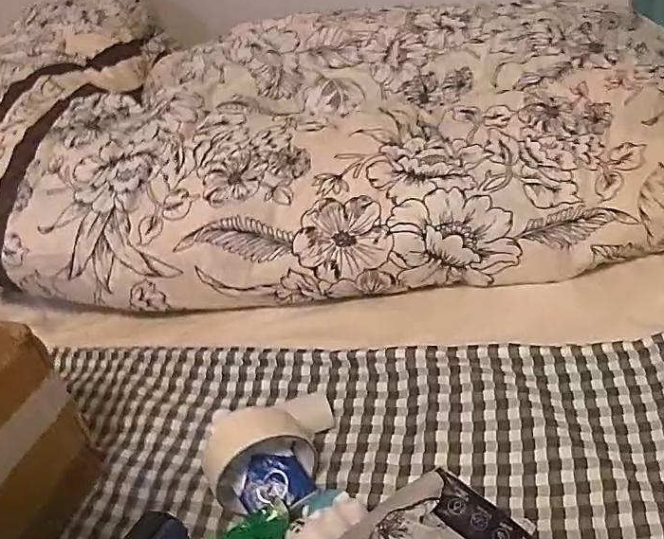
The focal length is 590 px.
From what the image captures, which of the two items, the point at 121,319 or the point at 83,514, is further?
the point at 121,319

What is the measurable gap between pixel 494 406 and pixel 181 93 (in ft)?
1.845

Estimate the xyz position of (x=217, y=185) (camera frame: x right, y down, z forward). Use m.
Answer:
(-0.128, -0.094, 0.638)

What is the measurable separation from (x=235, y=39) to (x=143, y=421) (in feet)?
1.941

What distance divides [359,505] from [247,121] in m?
0.487

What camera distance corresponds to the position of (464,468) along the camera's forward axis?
0.406 meters

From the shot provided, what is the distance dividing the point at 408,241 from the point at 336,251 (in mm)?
75

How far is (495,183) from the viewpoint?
1.941 ft

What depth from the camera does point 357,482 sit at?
417 millimetres

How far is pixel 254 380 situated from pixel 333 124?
324 millimetres

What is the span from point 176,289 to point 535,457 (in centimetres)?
42.6

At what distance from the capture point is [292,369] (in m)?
0.548

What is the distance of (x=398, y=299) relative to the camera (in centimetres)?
62.1

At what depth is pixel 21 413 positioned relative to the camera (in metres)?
0.382

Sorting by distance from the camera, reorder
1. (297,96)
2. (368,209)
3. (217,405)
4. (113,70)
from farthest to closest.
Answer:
(113,70), (297,96), (368,209), (217,405)

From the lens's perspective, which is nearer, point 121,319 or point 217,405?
point 217,405

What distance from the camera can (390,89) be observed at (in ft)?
2.514

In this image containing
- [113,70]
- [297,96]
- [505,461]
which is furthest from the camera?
[113,70]

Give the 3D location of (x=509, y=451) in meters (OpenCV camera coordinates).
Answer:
(0.130, 0.134, 0.405)

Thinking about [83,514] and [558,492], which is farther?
[83,514]

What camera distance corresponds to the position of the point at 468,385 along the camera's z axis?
1.529 feet

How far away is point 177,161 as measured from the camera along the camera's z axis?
0.665 m

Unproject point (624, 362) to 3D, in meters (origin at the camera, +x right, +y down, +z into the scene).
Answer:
(0.246, 0.075, 0.448)
